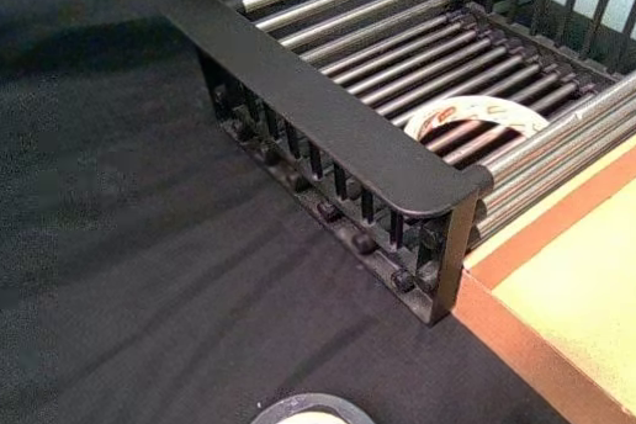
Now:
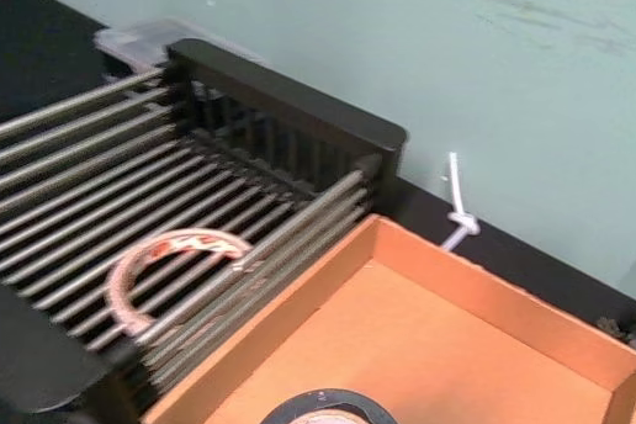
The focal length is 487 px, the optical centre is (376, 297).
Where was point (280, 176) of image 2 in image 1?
[565, 55]
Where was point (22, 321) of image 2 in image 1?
[382, 133]
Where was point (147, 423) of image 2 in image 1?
[467, 266]
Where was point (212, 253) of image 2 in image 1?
[496, 125]
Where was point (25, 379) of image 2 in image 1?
[397, 182]
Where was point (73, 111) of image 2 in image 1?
out of view
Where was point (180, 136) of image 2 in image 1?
[452, 10]
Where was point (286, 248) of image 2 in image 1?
[617, 110]
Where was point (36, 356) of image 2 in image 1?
[403, 165]
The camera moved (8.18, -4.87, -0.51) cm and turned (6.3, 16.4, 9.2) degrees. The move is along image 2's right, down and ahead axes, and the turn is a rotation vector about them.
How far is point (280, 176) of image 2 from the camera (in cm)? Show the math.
Same point in image 1: (565, 55)
Lens distortion: small
Corrected for the turn = (565, 55) rotated by (-6.3, -16.4, -9.2) degrees = (380, 116)
Parallax in x = 380 - 280 = 100 px
Pixels from centre = 380 - 376 = 4 px
Depth = (focal length * move right - pixels from centre * move ahead) / parallax = (487 * 8.18 - 4 * (-0.51)) / 100 = (3983.66 - (-2.04)) / 100 = 3985.7 / 100 = 39.9 cm
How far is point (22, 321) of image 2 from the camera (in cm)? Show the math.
Same point in image 1: (382, 133)
Lens distortion: small
Corrected for the turn = (382, 133) rotated by (-6.3, -16.4, -9.2) degrees = (219, 197)
Parallax in x = 219 - 22 = 197 px
Pixels from centre = 219 - 376 = -157 px
Depth = (focal length * move right - pixels from centre * move ahead) / parallax = (487 * 8.18 - (-157) * (-0.51)) / 197 = (3983.66 - 80.07) / 197 = 3903.59 / 197 = 19.8 cm
